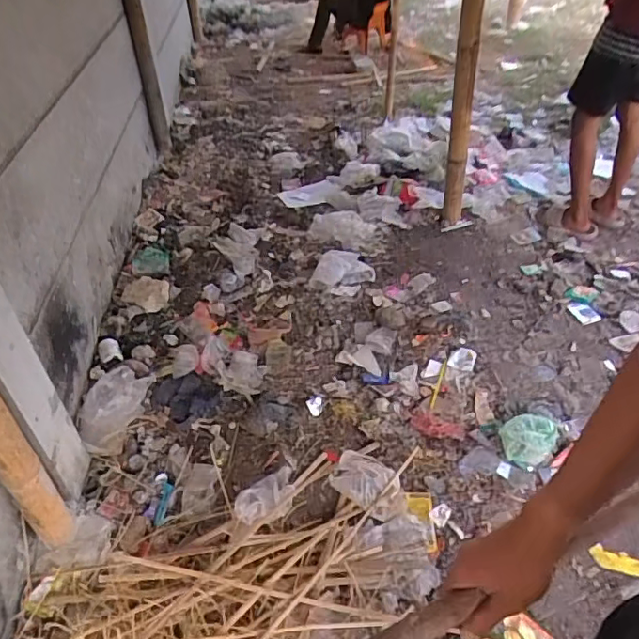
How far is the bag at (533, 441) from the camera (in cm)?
162.6
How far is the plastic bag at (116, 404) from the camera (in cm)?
184.7
